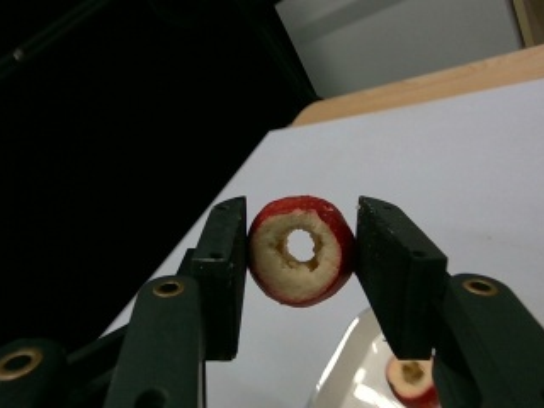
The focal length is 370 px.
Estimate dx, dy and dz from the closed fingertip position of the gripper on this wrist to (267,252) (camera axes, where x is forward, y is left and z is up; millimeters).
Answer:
(-28, 10, -5)

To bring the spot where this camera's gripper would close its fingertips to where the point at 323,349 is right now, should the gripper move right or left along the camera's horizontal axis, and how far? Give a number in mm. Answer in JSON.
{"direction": "right", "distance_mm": 27}

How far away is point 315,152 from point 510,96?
215mm

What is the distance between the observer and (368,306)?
0.257m

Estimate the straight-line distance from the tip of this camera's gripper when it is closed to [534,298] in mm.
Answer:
164

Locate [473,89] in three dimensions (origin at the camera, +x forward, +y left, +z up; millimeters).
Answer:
(376, -206, 117)

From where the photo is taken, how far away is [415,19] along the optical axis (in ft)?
4.426

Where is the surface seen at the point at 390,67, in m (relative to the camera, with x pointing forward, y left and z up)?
(1.510, -0.484, 0.561)

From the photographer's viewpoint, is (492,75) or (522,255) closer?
(522,255)

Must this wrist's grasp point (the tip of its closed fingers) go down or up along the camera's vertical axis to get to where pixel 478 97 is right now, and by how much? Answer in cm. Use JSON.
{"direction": "up", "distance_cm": 10.7}

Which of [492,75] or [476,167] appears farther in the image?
[492,75]

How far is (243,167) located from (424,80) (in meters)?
0.278

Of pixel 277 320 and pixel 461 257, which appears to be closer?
pixel 461 257

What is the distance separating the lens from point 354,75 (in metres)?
1.611

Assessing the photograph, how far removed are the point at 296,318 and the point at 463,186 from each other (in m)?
0.164

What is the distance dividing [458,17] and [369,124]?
3.765 feet

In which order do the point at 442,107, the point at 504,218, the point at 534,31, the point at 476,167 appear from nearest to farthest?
1. the point at 504,218
2. the point at 476,167
3. the point at 442,107
4. the point at 534,31

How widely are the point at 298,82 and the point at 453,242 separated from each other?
1443 millimetres

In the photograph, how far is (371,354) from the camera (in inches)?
8.98

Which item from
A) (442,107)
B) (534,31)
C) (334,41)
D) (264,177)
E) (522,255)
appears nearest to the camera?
(522,255)

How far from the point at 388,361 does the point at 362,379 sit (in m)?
0.019

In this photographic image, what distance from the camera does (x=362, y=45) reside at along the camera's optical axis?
1504 millimetres

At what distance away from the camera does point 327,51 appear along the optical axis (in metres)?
1.603

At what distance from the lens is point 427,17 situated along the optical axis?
132.8cm

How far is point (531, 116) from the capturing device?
29.1 centimetres

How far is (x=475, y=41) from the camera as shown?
4.272ft

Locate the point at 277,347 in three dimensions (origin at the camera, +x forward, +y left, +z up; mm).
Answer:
(279, -4, -109)
